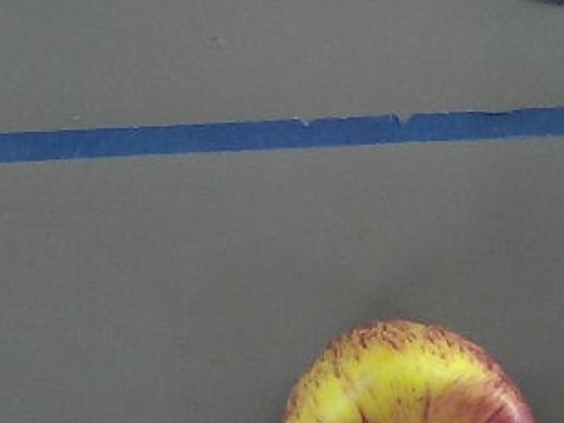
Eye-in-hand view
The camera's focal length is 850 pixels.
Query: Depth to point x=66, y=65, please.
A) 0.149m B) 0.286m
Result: B
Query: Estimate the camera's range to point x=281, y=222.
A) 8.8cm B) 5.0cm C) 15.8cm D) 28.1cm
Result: D
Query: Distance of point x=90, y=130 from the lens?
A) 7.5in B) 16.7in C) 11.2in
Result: C
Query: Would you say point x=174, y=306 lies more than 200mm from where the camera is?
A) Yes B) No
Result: A
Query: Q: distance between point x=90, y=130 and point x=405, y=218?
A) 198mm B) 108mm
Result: B
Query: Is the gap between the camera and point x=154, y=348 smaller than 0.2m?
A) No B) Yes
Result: A
